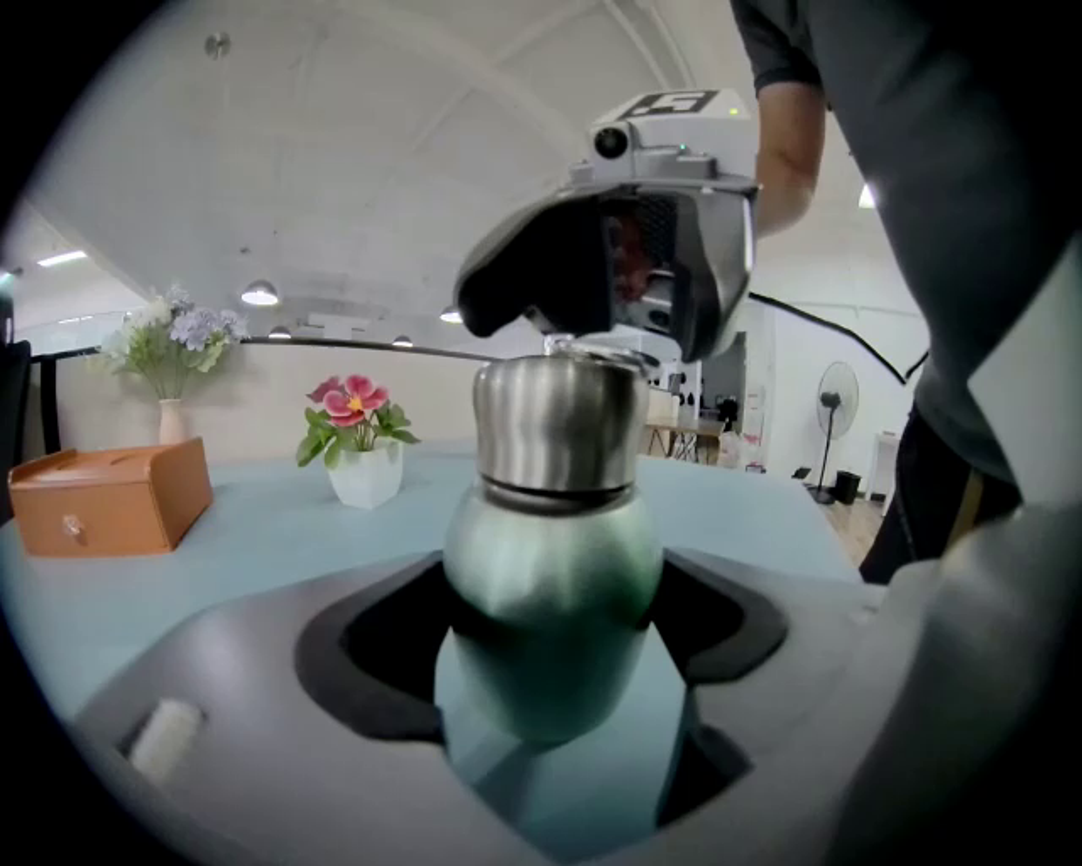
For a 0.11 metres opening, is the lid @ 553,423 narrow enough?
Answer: Yes
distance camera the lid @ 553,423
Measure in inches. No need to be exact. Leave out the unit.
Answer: 3
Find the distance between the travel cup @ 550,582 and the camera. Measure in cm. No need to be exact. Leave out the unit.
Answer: 7
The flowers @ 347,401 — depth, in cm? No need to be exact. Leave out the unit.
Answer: 23
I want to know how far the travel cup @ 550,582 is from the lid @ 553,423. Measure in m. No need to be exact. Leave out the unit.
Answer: 0.05
